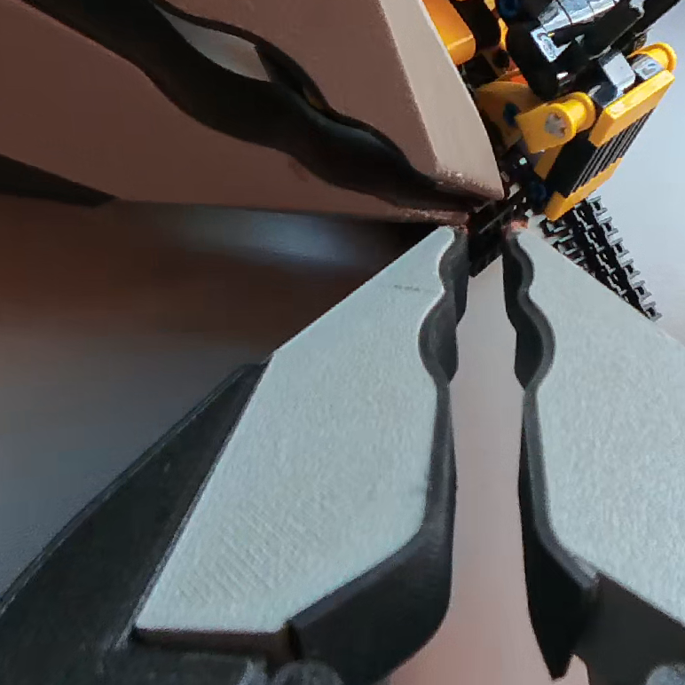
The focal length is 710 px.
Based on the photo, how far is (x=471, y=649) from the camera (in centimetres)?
14.6

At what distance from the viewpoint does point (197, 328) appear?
146 mm

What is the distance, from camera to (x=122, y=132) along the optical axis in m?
0.111

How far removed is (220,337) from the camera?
5.76 inches

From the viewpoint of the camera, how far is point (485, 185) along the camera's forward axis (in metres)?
0.129

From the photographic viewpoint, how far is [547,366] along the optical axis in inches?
3.65

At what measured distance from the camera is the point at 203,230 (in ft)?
0.493

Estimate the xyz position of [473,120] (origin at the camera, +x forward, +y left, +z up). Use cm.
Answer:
(12.1, -2.4, 3.9)

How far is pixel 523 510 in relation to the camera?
0.266 feet

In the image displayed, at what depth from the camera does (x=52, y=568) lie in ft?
0.255
